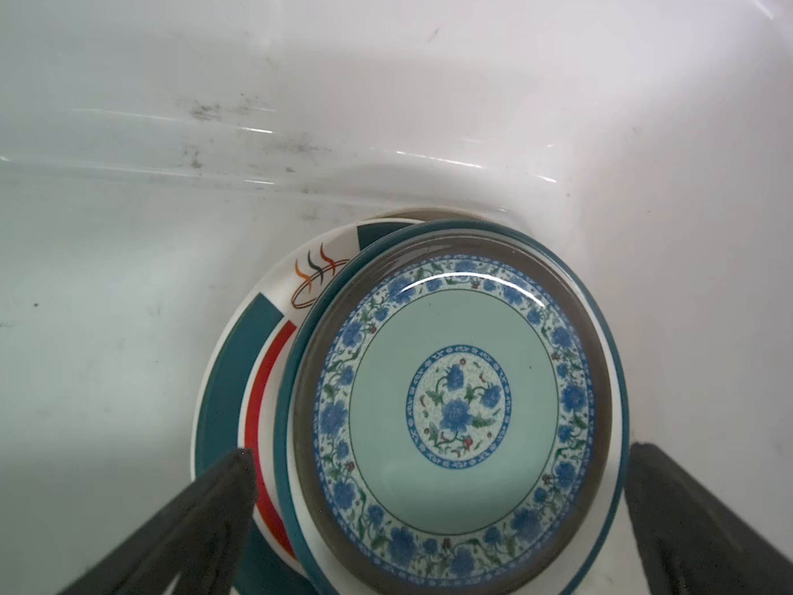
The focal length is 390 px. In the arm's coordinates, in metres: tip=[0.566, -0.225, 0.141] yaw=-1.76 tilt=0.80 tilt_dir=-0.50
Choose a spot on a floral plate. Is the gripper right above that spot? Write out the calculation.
Floral plate: at (454, 392)
Spot straight below the gripper: (386, 419)
Offset right in the image ≈ 0.033 m
Offset up in the image ≈ 0.010 m
Image right, in the arm's axes = (cos(yaw), sin(yaw)) = (cos(-1.76), sin(-1.76)) = (-0.188, -0.982)
Image up, in the arm's axes = (-sin(yaw), cos(yaw)) = (0.982, -0.188)
Move = offset right × image right + offset up × image up = 0.033 × (-0.188, -0.982) + 0.010 × (0.982, -0.188) = (0.004, -0.034) m
New position = tip + move = (0.566, -0.225) + (0.004, -0.034) = (0.570, -0.259) m
Length of the move = √(0.004² + (-0.034)²) = 0.034 m
Lined up (within 0.02 m)? 0.034 ≥ 0.02, so no
